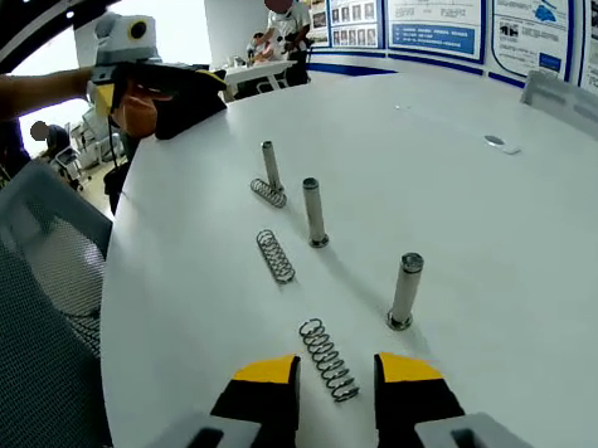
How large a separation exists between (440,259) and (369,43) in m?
3.30

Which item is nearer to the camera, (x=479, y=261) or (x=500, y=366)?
(x=500, y=366)

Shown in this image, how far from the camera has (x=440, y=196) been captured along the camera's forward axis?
0.25m

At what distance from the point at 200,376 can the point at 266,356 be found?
4.7 centimetres

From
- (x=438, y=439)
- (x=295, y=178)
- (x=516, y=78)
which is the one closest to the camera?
(x=438, y=439)

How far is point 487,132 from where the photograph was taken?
0.39 metres

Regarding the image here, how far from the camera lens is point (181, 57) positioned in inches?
132.36

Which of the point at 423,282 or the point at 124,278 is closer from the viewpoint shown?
the point at 423,282

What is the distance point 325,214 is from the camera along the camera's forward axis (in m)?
0.25

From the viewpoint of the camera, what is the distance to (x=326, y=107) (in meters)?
0.56

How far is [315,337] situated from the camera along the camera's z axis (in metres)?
0.15

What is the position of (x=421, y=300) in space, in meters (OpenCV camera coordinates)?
(0.081, 0.052, 0.161)

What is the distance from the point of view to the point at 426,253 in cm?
19.2

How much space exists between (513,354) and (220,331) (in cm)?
19.5

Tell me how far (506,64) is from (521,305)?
7.325 ft

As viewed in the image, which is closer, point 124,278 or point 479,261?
point 479,261

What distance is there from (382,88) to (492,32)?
1.73m

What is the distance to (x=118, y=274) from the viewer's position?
0.748 ft

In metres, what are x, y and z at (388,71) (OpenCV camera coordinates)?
(0.945, -1.748, 2.524)

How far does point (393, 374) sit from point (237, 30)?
4.84 m

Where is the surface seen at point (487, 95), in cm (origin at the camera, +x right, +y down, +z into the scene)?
(63.3, -46.3, 67.0)

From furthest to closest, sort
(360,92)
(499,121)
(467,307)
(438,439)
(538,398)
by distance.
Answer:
(360,92)
(499,121)
(467,307)
(538,398)
(438,439)

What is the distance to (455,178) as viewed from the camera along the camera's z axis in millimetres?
272
